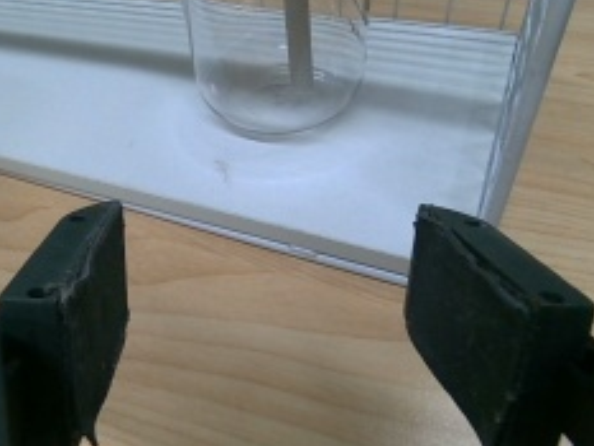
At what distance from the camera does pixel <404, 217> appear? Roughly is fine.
0.20 m
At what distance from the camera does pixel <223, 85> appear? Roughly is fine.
0.22 m
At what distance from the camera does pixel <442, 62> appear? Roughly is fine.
0.27 m
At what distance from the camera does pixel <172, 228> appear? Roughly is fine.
0.22 m
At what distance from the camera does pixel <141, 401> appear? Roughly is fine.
0.17 m
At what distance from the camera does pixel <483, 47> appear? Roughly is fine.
0.27 m
